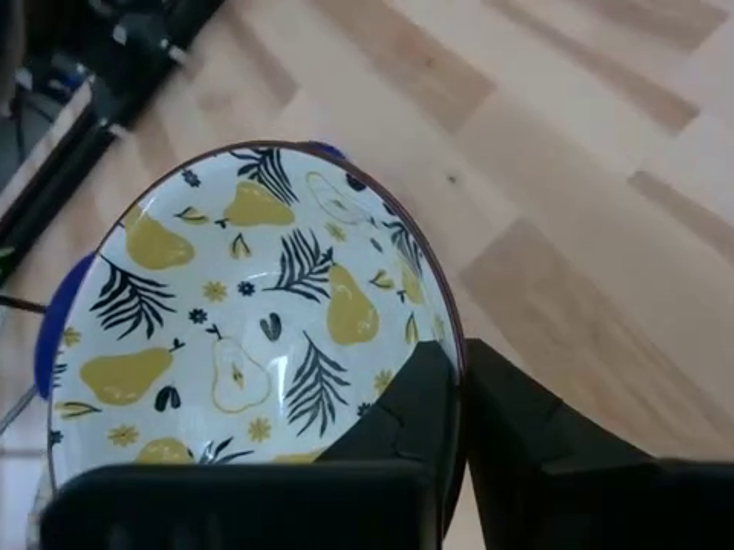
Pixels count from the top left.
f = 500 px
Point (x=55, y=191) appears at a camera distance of 59.3 cm.
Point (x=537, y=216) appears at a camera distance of 23.8 cm.
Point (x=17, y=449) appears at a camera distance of 47.6 cm.
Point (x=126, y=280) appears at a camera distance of 16.2 cm.
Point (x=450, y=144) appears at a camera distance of 28.6 cm.
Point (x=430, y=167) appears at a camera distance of 29.0 cm.
